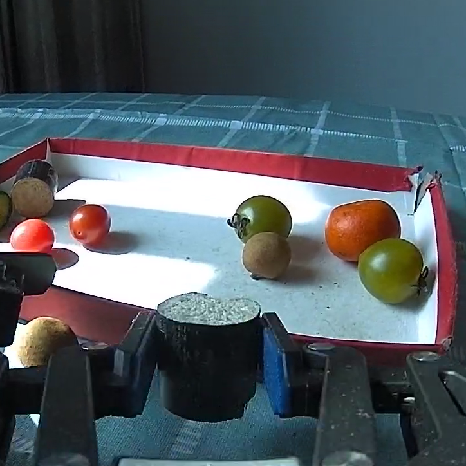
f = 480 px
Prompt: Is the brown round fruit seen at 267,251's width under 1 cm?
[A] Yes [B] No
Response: [B]

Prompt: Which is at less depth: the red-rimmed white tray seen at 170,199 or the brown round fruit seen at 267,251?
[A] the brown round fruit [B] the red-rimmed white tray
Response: [A]

